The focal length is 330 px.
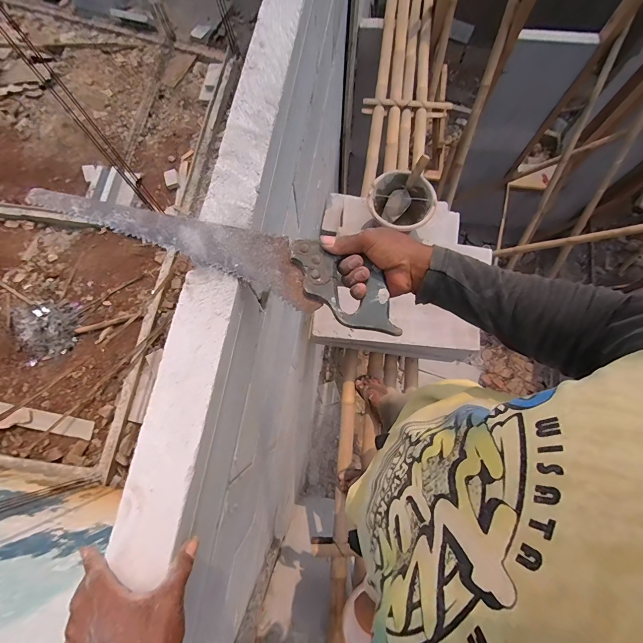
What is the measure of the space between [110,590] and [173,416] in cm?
17.2

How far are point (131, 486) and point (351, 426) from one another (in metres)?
1.107

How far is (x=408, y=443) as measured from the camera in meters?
0.350

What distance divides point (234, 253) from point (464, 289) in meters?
0.288

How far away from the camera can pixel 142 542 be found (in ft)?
1.179

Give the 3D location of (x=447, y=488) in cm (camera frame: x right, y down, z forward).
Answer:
(9.1, 12.2, 23.9)

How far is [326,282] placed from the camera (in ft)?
1.340

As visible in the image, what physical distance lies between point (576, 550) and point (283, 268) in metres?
0.368

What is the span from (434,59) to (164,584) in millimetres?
2847

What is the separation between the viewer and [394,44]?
205.1 cm

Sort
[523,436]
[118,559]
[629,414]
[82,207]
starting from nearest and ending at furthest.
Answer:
[629,414] → [523,436] → [118,559] → [82,207]

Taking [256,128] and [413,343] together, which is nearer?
[256,128]

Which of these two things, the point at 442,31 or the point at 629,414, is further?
the point at 442,31

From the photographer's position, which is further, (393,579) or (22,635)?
(22,635)

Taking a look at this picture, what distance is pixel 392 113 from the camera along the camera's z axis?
1.847 m

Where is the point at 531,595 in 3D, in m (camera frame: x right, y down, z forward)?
(0.097, 0.127, 0.152)

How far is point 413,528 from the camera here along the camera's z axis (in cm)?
25.7

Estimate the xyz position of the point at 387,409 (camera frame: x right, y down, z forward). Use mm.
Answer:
(165, 219, 818)

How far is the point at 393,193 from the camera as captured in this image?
1355 millimetres

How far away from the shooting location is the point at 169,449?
0.388 metres

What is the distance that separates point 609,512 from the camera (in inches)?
5.72

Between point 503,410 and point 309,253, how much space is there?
0.902ft

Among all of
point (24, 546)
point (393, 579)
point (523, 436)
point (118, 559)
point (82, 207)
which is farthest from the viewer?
point (24, 546)
